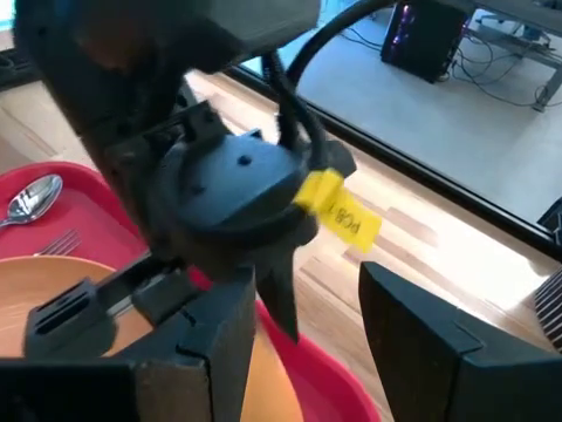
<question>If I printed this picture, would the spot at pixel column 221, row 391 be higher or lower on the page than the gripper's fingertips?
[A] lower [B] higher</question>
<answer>[A]</answer>
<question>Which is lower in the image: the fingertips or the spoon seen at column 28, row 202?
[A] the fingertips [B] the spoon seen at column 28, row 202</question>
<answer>[A]</answer>
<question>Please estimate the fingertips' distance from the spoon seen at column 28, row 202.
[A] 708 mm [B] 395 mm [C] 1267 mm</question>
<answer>[B]</answer>
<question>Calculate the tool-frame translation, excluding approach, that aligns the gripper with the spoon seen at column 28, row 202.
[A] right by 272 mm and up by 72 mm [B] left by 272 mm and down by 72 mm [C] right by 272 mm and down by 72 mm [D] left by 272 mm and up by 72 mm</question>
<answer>[B]</answer>
